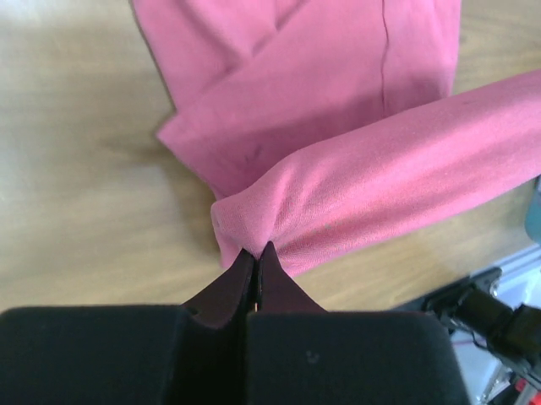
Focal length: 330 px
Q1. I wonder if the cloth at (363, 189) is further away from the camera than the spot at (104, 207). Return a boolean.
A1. false

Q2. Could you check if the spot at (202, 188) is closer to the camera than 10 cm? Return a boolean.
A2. false

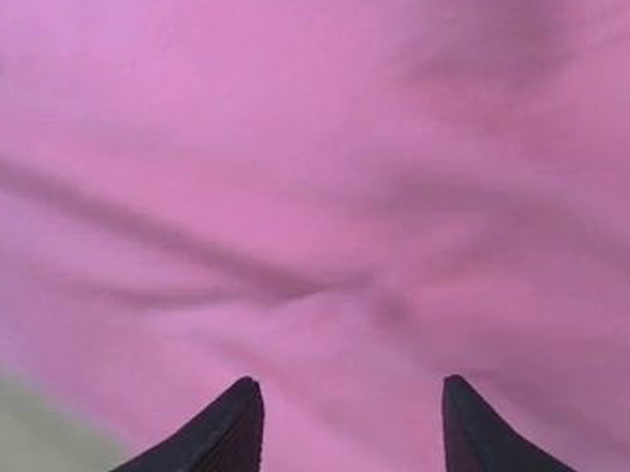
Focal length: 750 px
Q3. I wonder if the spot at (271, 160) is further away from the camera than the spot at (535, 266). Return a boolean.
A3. true

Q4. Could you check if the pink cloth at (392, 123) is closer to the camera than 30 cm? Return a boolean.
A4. true

